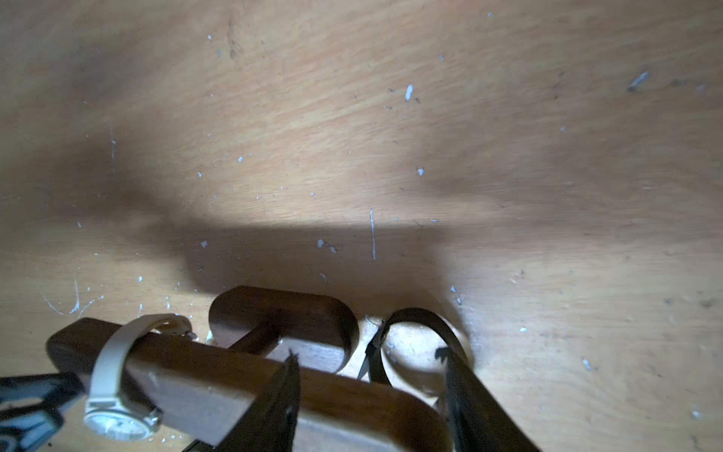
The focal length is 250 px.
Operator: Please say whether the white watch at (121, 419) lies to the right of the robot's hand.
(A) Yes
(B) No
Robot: B
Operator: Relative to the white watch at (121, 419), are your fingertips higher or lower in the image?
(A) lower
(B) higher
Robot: B
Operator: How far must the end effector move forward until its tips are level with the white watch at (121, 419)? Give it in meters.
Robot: 0.010 m.
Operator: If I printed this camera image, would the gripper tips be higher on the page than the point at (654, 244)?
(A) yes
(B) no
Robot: B
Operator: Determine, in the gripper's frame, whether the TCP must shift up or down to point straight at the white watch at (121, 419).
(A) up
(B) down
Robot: B
